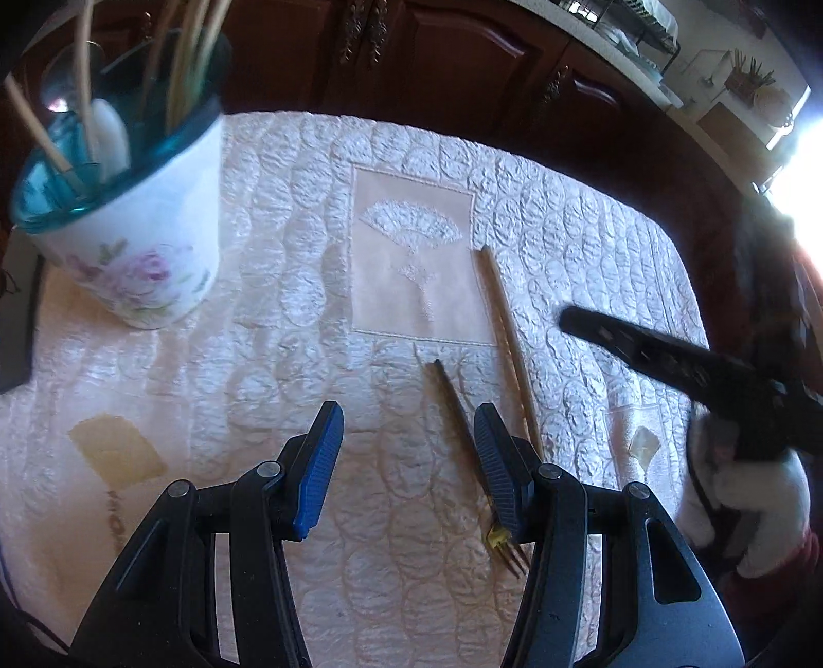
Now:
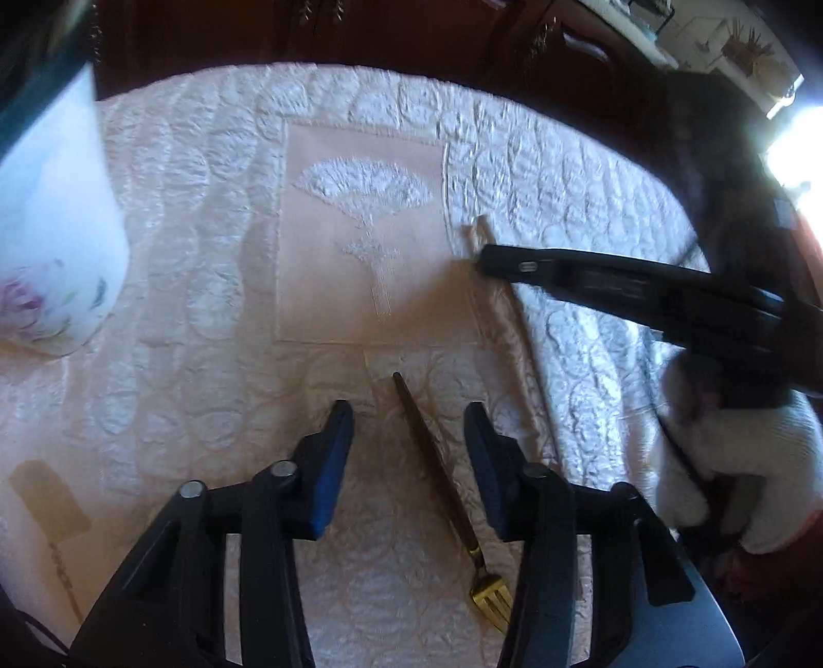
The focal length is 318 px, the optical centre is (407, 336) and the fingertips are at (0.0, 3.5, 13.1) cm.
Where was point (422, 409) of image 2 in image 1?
[455, 387]
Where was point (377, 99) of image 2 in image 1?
[423, 155]
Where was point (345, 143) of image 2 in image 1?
[399, 189]
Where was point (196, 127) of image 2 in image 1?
[281, 161]
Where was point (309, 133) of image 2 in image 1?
[372, 178]
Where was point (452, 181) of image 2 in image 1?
[477, 223]
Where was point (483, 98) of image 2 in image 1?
[503, 156]
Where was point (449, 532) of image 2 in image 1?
[473, 481]
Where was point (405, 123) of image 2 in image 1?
[443, 176]
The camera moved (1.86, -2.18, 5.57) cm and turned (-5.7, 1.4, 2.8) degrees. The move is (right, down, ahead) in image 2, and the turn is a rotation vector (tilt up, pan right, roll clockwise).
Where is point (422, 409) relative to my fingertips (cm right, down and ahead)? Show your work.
Same point in image 1: (455, 387)
Lens distortion: small
With the camera's turn undone = (455, 387) rotated by (5.7, -1.4, -2.8) degrees = (448, 353)
Disparity in y = 353 − 409 = -56 px
Pixels from centre = 353 − 336 = 17 px
Depth = (focal length × move down − pixels from centre × move ahead) / disparity = (318 × (-2.18) − 17 × 5.57) / (-56) = (-693.24 − 94.69) / (-56) = -787.93 / (-56) = 14.1 cm
Right of the camera = (x − centre x) × depth / focal length = (422 − 407) × 14.1 / 318 = 0.7 cm
Down from the camera = (y − centre y) × depth / focal length = (409 − 336) × 14.1 / 318 = 3.2 cm
Offset = (right, down, depth) − fingertips = (0.7, 3.2, 14.1) − (0.0, 3.5, 13.1) = (0.7, -0.3, 1.0) cm
If I closed now, would that point be between the fingertips? maybe
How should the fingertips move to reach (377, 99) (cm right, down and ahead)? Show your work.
Same point in image 1: (423, 155)
Lens distortion: too large to triangulate
Depth by eye ≈ 15.5 cm
Right of the camera ≈ -1.8 cm
Down from the camera ≈ -14.6 cm
Offset = (right, down, depth) − fingertips = (-1.8, -14.6, 15.5) − (0.0, 3.5, 13.1) = (-1.8, -18.1, 2.4) cm
If I closed now, would that point be between the fingertips? no
